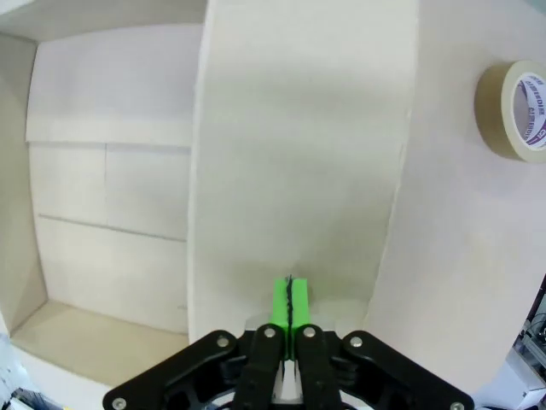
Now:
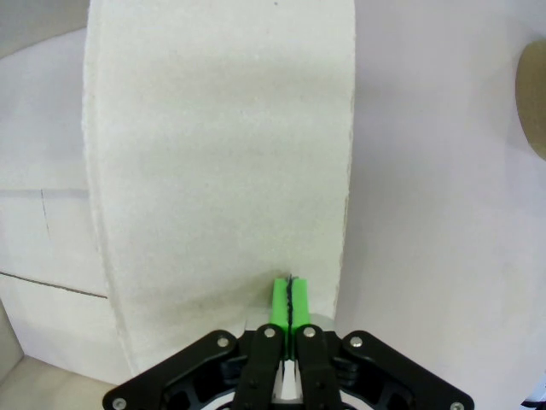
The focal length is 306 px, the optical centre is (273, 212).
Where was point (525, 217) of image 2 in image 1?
[482, 198]
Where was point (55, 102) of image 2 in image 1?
[132, 77]
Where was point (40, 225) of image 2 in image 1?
[100, 174]
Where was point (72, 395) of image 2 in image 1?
[96, 330]
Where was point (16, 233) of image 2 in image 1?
[72, 180]
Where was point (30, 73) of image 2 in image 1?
[108, 51]
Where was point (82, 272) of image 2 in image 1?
[132, 213]
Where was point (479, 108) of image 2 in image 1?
[444, 113]
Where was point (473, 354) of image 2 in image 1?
[441, 312]
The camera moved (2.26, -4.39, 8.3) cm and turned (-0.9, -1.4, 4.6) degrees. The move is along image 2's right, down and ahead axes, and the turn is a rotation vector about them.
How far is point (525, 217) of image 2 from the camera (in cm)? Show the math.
Match in image 1: (482, 198)
Lens distortion: too large to triangulate
Estimated depth ≈ 20.1 cm
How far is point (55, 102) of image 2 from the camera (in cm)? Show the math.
Match in image 1: (132, 77)
Lens distortion: too large to triangulate
Estimated depth ≈ 18.5 cm
